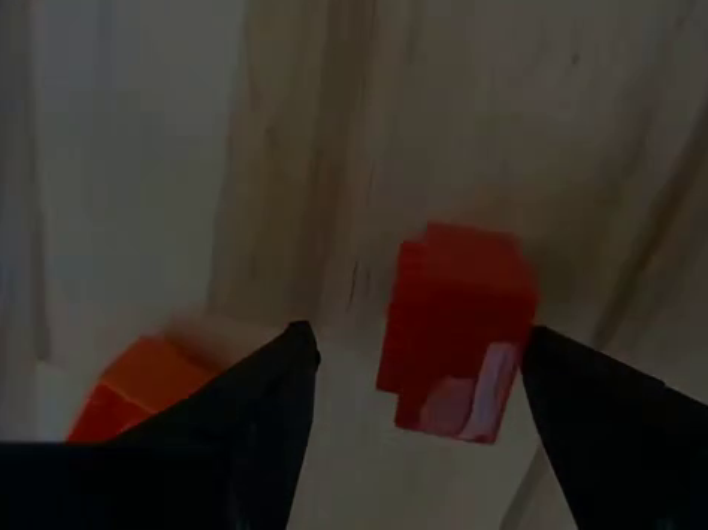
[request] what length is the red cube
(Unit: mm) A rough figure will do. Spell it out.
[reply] Forty-three millimetres.
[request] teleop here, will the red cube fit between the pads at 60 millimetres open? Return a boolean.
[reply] True
